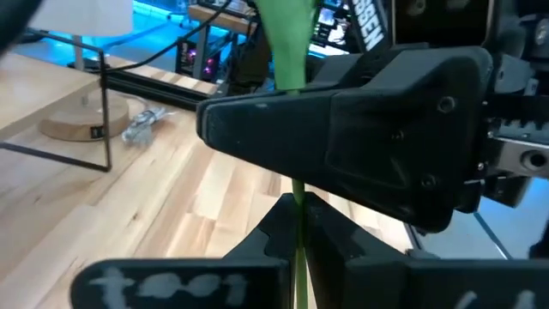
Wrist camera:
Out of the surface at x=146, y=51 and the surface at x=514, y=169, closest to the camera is the surface at x=514, y=169.
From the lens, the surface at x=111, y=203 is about 368 millimetres away.
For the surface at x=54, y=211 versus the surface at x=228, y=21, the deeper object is the surface at x=228, y=21.
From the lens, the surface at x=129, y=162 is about 441 millimetres away.
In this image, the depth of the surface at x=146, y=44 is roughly 3271 millimetres.
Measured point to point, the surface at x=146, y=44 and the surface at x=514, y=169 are 3817 millimetres apart.
